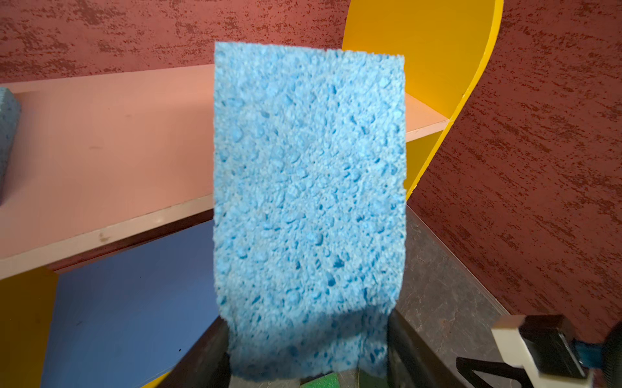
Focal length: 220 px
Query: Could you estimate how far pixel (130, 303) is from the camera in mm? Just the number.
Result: 330
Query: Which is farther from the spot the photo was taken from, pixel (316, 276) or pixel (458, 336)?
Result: pixel (458, 336)
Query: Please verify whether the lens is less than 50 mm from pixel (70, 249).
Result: no
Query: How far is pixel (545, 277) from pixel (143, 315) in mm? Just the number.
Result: 760
